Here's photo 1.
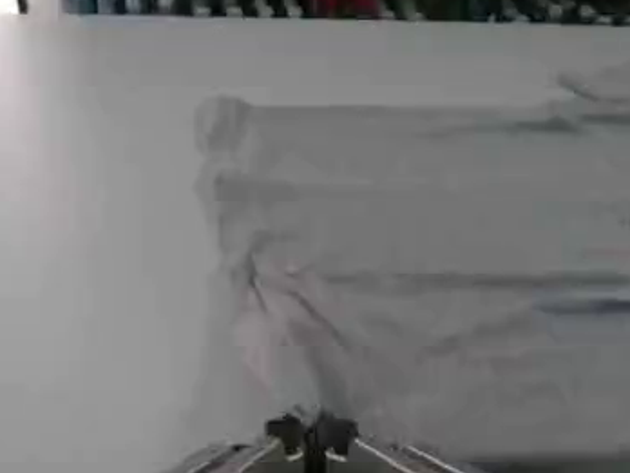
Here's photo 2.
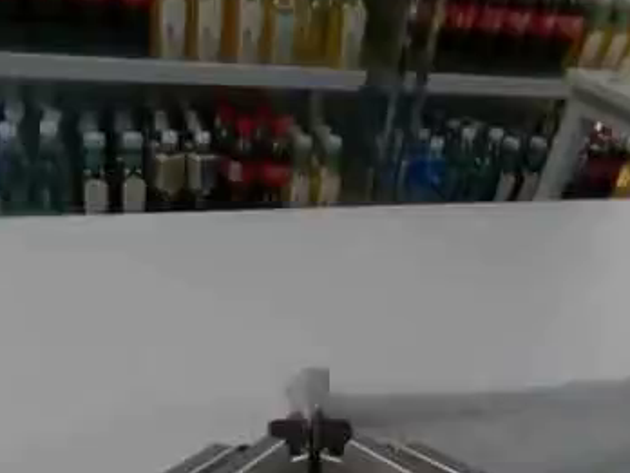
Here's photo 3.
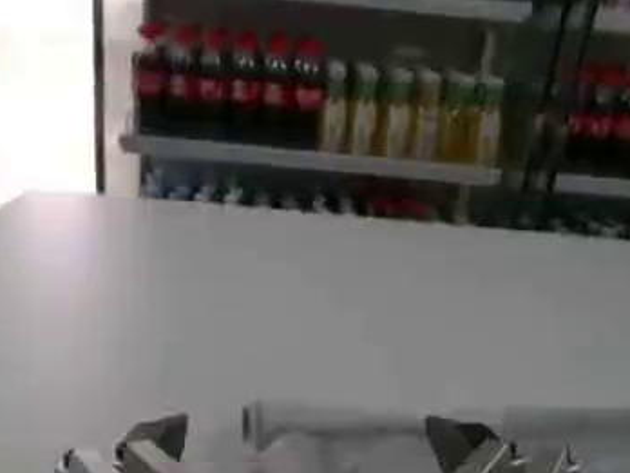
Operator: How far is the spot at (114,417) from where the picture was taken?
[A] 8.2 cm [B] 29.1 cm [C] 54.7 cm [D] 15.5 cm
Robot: B
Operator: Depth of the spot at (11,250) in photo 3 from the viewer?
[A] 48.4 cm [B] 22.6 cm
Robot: A
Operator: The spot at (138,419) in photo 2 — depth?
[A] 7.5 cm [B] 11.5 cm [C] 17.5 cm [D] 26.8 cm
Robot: D
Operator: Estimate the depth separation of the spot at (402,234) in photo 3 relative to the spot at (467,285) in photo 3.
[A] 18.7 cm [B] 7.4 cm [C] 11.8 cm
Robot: C
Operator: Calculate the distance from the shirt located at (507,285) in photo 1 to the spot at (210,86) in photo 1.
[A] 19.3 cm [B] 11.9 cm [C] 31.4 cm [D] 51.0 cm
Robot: C
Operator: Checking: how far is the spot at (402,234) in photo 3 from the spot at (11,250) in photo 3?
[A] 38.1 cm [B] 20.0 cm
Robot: A
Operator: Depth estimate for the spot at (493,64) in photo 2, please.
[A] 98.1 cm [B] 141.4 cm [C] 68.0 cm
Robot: B
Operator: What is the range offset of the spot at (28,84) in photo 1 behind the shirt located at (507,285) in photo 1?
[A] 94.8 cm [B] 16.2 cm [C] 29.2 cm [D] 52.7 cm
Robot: B
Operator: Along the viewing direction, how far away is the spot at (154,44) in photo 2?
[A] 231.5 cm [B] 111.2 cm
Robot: B
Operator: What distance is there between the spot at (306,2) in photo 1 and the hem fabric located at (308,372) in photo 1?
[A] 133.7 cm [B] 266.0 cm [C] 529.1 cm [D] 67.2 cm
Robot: A
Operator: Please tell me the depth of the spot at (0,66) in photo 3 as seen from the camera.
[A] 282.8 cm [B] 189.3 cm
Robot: B
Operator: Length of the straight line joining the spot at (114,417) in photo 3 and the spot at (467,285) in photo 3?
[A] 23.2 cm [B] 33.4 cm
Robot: B
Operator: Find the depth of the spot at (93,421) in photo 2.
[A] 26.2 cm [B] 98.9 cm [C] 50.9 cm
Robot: A
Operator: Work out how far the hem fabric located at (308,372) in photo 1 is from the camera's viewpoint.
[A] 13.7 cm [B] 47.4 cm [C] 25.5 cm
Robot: C
